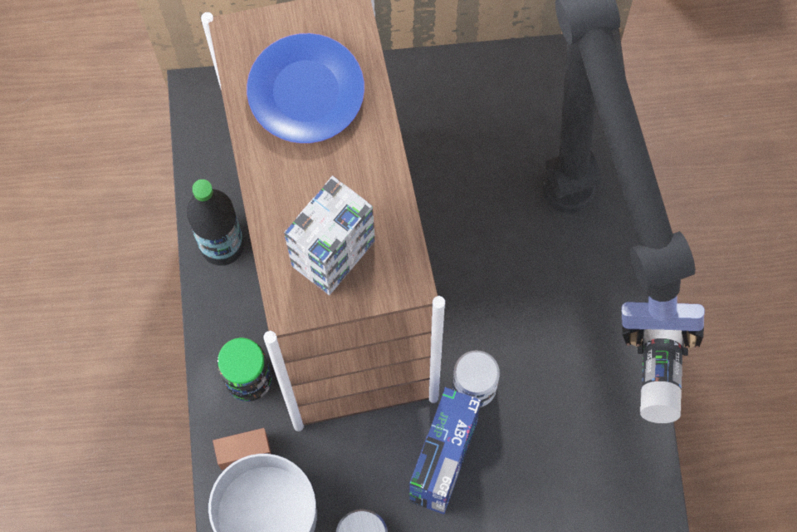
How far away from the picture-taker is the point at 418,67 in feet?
10.369

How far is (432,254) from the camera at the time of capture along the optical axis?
3.065m

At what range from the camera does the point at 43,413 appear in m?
3.722

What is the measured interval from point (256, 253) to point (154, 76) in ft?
5.241

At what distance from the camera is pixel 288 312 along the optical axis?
2394 millimetres

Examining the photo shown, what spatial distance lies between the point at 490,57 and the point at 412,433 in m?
0.685

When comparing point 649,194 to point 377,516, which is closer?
point 649,194

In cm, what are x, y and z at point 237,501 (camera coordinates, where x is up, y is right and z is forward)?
(-38.7, -26.4, 294.7)

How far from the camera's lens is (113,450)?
145.64 inches

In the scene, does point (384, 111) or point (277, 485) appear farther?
point (277, 485)

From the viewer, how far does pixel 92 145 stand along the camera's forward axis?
388.4 centimetres

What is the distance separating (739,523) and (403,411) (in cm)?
99.0

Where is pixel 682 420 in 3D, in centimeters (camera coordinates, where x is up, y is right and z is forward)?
(-31.8, 58.8, 370.7)

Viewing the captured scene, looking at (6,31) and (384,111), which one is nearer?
(384,111)

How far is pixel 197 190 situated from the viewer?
9.131ft

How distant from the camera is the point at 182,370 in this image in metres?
3.745

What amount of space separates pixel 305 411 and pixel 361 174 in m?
0.652

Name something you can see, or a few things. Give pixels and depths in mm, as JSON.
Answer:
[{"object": "can", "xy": [476, 376], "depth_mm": 2894}, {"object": "bottle", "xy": [662, 376], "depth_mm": 2716}]
